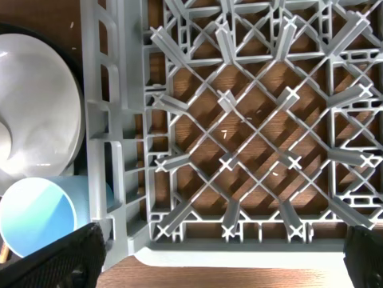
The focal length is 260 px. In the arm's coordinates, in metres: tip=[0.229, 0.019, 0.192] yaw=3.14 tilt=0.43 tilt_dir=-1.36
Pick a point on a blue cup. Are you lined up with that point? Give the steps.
Blue cup: pixel (36, 220)
Spot straight below the gripper: (243, 173)
Gap right in the picture ≈ -0.209 m
Gap up in the picture ≈ -0.047 m
Picture right, in the arm's axes = (cos(yaw), sin(yaw)) = (cos(3.14), sin(3.14)) = (-1.000, 0.002)
Picture up, in the arm's axes = (-sin(yaw), cos(yaw)) = (-0.002, -1.000)
Move = gap right × picture right + gap up × picture up = -0.209 × (-1.000, 0.002) + (-0.047) × (-0.002, -1.000) = (0.209, 0.047) m
New position = tip + move = (0.229, 0.019) + (0.209, 0.047) = (0.438, 0.066) m
Length of the move = √(0.209² + 0.047²) = 0.214 m
Lined up (within 0.02 m)? 0.214 ≥ 0.02, so no
